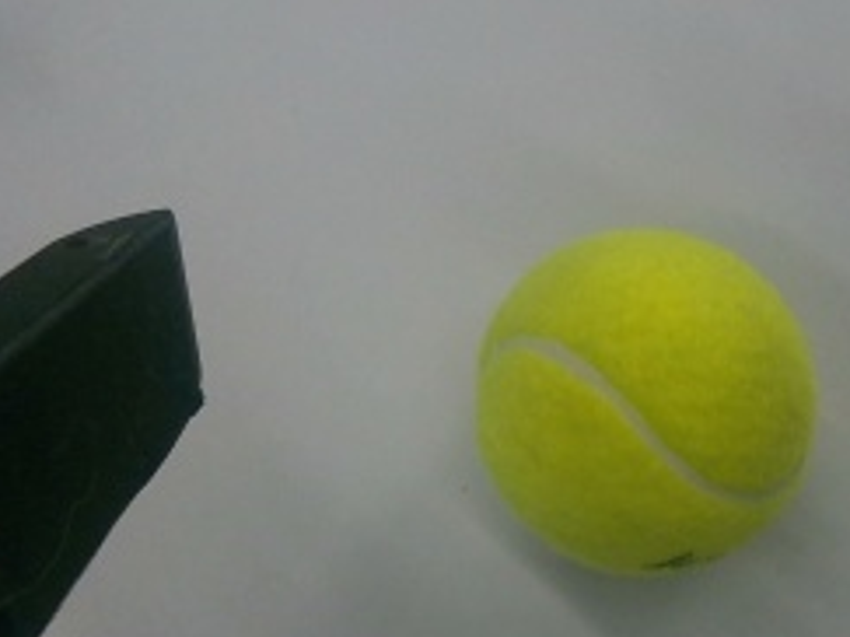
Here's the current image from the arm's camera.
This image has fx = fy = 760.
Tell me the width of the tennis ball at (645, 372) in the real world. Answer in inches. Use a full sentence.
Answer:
The estimated width of the tennis ball at (645, 372) is 2.3 inches.
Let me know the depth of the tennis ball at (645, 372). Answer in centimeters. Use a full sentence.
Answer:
Looking through the camera, the tennis ball at (645, 372) is about 12.3 centimeters away.
